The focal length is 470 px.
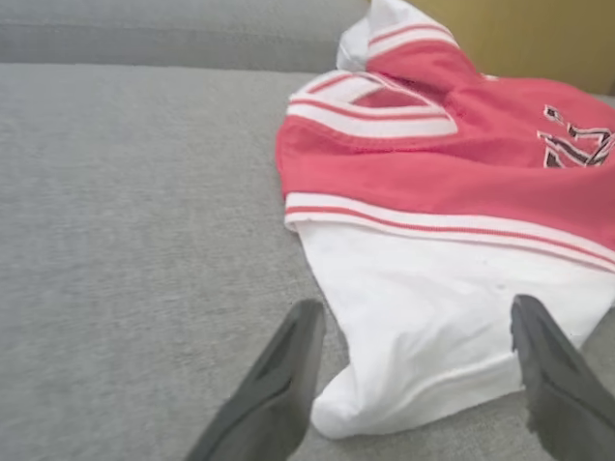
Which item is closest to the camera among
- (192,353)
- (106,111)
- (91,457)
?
(91,457)

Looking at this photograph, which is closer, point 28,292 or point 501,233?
point 28,292

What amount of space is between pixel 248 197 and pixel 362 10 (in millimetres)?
479

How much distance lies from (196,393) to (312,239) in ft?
0.247

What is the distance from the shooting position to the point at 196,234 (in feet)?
0.641

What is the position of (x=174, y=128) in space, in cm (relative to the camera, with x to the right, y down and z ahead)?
(-6.3, -5.0, 25.8)

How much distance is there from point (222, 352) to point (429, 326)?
66 mm

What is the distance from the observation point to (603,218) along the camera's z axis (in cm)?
20.4

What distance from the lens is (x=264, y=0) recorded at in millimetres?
525

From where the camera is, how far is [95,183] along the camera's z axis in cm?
21.3

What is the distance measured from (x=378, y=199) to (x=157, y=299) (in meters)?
0.098

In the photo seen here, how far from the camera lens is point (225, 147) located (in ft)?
0.814

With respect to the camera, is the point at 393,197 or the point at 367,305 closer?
the point at 367,305

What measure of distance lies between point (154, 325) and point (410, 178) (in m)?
0.124

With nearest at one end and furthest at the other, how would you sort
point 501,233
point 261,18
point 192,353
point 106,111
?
point 192,353, point 501,233, point 106,111, point 261,18

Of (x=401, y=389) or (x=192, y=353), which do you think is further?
(x=192, y=353)

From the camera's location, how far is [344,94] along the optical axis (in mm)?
260

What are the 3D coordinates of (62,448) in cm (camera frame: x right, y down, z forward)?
(-6.2, 5.6, 13.1)

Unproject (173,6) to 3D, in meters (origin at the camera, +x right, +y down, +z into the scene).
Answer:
(-0.117, -0.203, 0.480)

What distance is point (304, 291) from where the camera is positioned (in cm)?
17.8

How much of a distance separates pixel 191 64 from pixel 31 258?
1.130 feet

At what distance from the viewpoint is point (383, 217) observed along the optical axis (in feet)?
0.665

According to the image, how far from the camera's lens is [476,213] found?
206mm
